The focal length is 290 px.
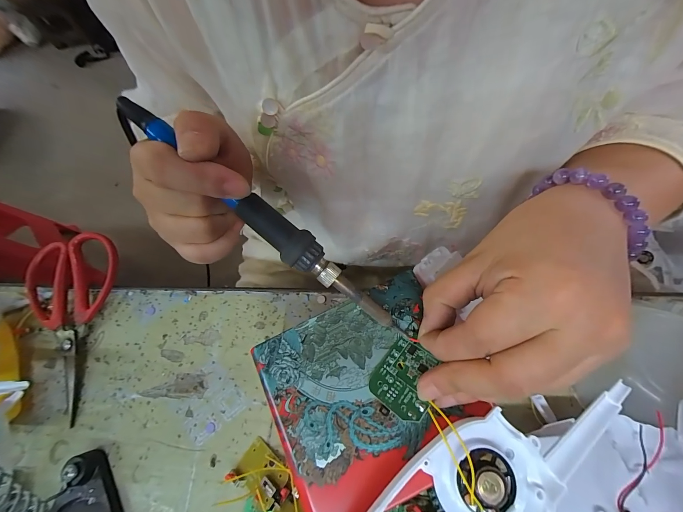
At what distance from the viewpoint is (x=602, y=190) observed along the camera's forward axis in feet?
0.485

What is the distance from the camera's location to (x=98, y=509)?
0.789 feet

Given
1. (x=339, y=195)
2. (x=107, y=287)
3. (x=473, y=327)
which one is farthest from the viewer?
(x=107, y=287)

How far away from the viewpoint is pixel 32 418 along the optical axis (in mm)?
279

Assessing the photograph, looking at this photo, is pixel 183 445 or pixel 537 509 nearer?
pixel 537 509

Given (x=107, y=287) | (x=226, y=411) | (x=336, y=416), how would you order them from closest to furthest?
1. (x=336, y=416)
2. (x=226, y=411)
3. (x=107, y=287)

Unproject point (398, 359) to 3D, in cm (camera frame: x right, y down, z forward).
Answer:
(3.3, 6.0, 16.9)

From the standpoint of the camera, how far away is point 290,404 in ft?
0.555

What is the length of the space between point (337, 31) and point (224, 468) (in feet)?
1.072

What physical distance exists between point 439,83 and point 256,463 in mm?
306

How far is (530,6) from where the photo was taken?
0.463 feet

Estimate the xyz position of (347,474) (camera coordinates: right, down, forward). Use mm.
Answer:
(3, 116, 154)

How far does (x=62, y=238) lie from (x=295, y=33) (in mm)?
1498

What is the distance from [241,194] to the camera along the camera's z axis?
0.156m

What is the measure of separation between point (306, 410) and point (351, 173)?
0.526ft

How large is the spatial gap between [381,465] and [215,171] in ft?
0.579

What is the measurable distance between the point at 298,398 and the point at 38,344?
0.321m

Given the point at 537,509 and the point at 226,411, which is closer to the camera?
the point at 537,509

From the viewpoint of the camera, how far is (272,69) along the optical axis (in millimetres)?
185

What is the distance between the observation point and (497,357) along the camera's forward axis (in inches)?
4.90

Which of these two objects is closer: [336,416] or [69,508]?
[336,416]

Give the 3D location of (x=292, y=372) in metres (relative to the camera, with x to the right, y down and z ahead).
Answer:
(-0.030, 0.070, 0.175)

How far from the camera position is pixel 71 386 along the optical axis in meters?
0.280
